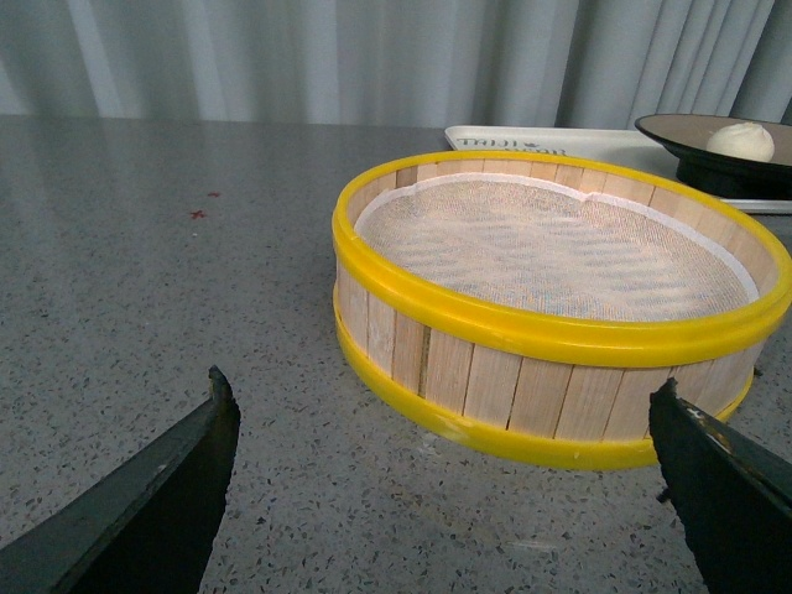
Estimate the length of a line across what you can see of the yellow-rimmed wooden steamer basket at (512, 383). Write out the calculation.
Physical span ≈ 17.4 cm
Edges: (337, 277), (763, 343)
Apparent span = sqrt((763 - 337)^2 + (343 - 277)^2) = 431 px
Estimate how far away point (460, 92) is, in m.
0.690
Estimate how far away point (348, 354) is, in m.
0.241
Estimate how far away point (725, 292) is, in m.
0.254
